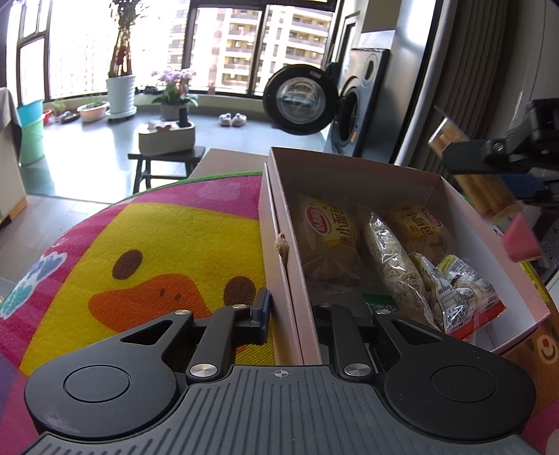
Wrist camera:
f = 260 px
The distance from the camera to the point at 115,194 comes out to 108.8 centimeters.
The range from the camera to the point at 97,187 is 111.1 centimeters.
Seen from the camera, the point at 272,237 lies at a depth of 14.7 centimeters.
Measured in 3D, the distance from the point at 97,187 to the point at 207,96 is 151.6 centimeters.
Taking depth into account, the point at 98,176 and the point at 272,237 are 148.9 centimeters apart.
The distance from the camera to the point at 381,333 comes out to 7.7 centimeters.
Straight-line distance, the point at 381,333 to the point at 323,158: 16.4 centimeters.
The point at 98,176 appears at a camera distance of 118.9 centimeters.
